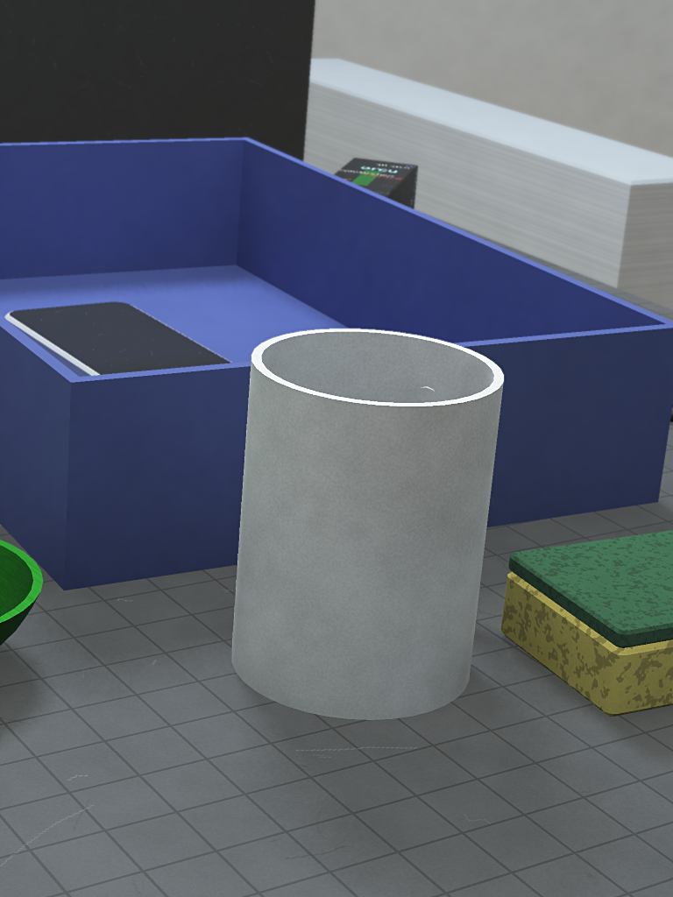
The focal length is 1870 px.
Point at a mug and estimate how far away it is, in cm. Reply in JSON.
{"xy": [364, 520], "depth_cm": 54.6}
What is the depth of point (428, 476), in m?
0.545
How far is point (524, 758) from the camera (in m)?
0.554
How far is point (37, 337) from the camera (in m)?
0.878
